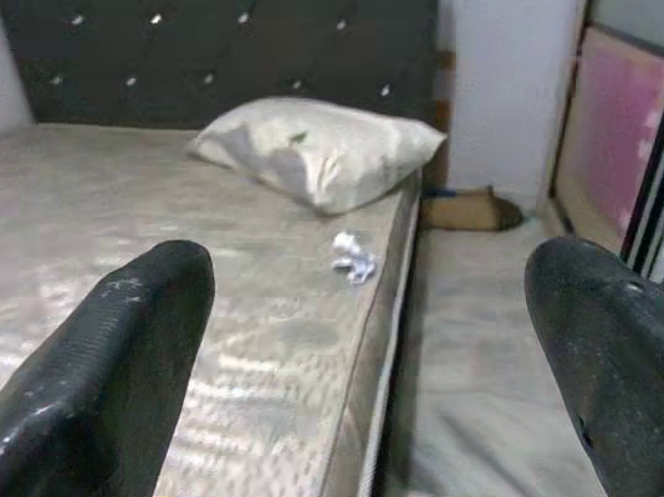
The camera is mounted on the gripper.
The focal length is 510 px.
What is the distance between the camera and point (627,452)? 7.0 centimetres
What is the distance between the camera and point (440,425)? 107.6 centimetres
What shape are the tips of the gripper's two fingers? The tips of the gripper's fingers are rounded.
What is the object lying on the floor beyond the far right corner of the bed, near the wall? It is a brown, bag-like or cushion-like bundle with a dark end.
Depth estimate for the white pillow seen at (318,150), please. 103.2 centimetres
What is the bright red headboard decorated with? The headboard is actually dark, nearly black, and it is decorated with shiny buttons.
